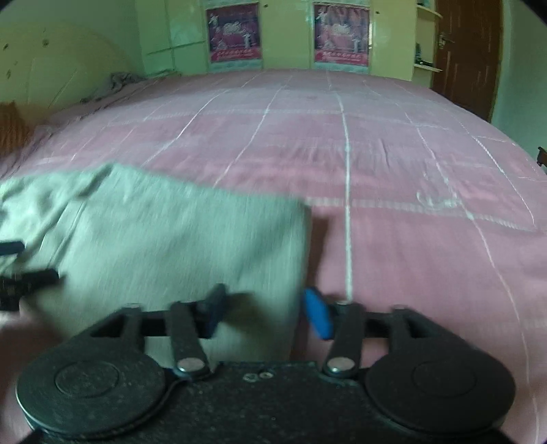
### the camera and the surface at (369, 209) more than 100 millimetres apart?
Yes

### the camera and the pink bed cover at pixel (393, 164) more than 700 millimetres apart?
No

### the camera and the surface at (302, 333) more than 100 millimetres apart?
Yes

